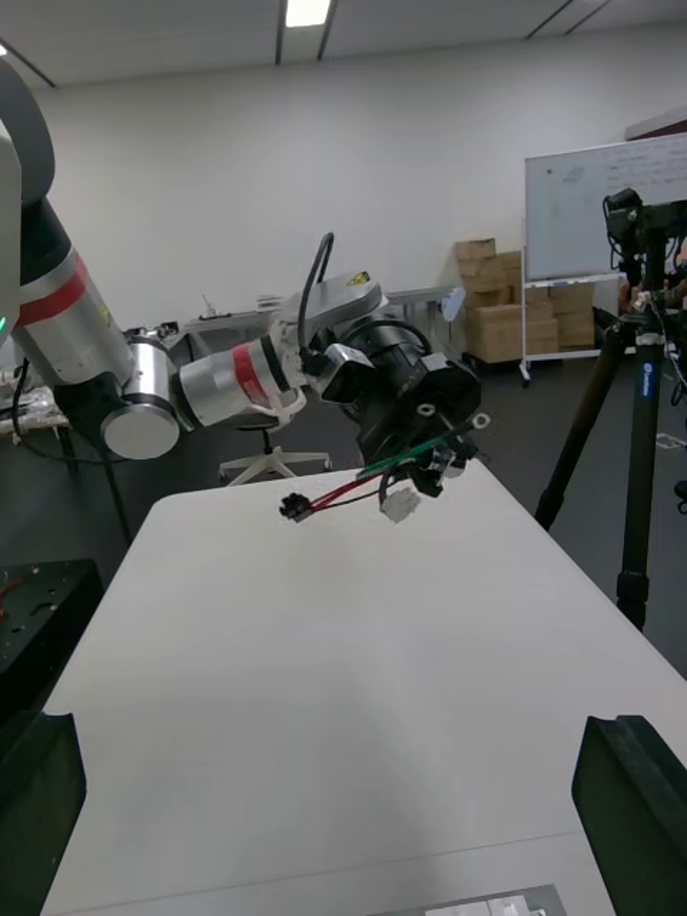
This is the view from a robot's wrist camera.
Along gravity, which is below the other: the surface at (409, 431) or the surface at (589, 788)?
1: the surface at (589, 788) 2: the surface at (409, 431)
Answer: 2
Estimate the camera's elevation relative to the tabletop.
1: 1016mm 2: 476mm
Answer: 2
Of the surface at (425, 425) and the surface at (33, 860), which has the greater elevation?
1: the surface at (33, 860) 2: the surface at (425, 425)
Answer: 1
